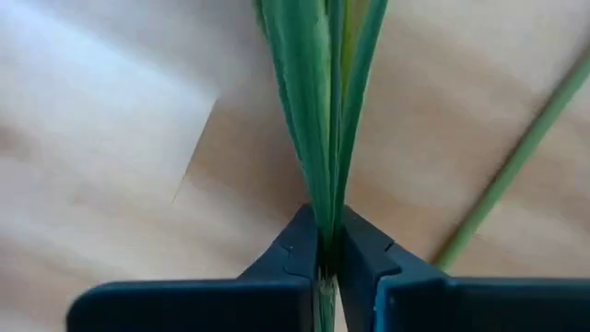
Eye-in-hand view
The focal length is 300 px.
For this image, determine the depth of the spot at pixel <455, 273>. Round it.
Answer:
About 5 inches
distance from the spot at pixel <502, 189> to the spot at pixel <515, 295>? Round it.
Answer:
About 4 inches
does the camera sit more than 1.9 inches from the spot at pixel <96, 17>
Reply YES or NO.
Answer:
YES
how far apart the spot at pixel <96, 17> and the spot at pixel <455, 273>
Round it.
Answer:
About 6 inches
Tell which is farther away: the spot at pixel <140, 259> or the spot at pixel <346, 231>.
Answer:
The spot at pixel <140, 259>
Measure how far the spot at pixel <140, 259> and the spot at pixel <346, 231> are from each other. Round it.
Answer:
About 4 inches
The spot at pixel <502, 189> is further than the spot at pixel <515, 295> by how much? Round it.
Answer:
About 3 inches
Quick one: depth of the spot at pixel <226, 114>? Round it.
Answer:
About 4 inches
